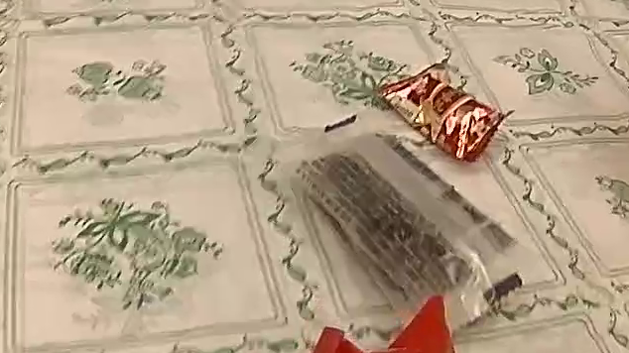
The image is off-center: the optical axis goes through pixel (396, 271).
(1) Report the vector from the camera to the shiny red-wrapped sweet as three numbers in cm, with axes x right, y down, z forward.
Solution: 3.0, -5.0, 29.2
